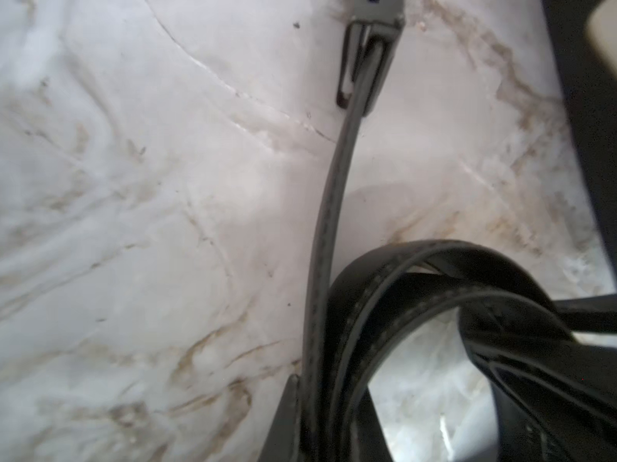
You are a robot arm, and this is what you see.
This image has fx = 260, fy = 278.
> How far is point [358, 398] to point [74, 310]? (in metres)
Estimated: 0.09 metres.
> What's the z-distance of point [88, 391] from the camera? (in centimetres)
8 centimetres from the camera.
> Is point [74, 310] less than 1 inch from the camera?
nope
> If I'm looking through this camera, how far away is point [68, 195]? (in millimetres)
Depth: 86 millimetres.
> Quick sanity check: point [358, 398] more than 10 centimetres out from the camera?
nope
